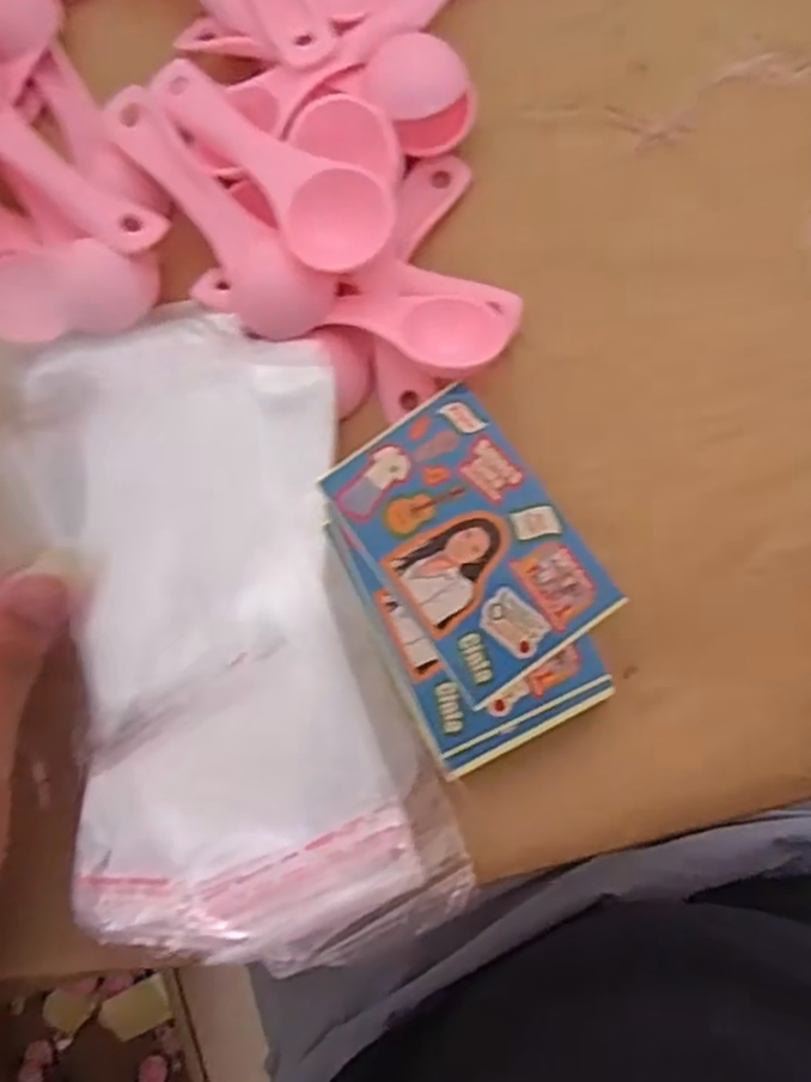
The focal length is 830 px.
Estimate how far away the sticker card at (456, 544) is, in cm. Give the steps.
Edge pixels: (379, 432), (549, 658)
Real span ≈ 9.1 cm
Apparent span = √((549 − 379)² + (658 − 432)²) = 283 px
Depth = focal length × real span / apparent span = 830 × 9.1 / 283 = 26.7 cm
